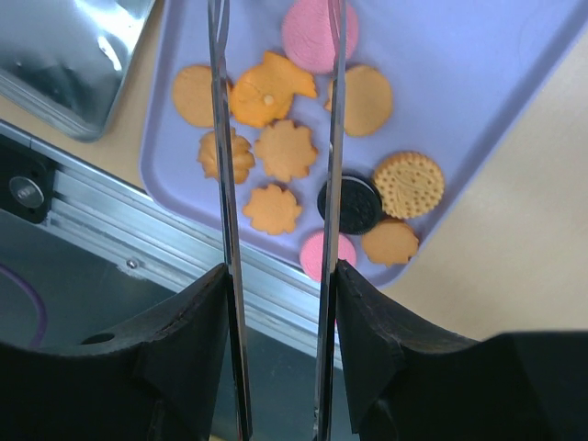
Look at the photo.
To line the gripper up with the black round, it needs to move two inches to the right.
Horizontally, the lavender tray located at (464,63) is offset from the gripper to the right.
